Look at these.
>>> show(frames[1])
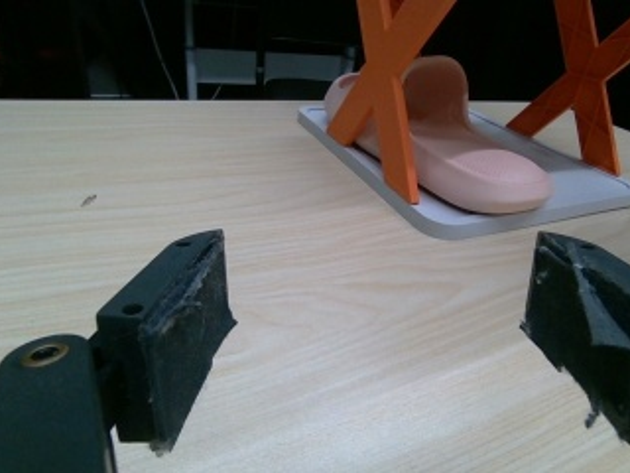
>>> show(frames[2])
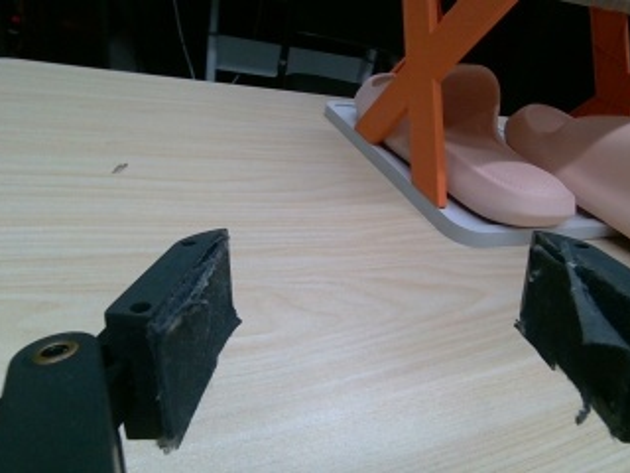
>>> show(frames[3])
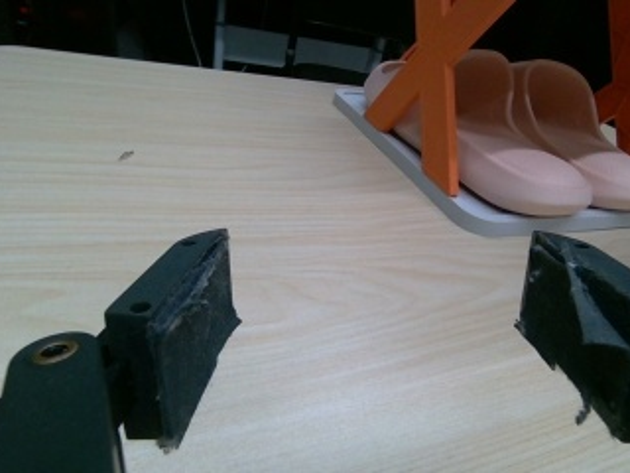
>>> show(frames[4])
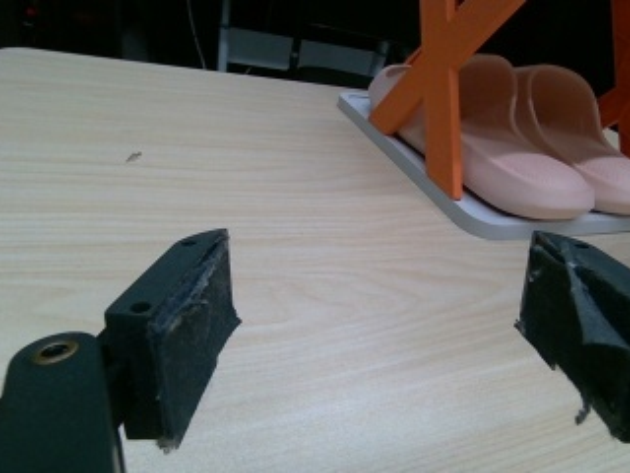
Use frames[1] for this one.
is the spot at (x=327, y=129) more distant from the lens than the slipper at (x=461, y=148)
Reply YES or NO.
YES

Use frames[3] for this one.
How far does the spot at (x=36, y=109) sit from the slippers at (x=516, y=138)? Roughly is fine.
roughly 36 centimeters

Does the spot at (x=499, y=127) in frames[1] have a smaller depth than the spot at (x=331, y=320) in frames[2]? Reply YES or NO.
NO

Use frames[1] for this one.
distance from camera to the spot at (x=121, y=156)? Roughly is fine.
roughly 34 centimeters

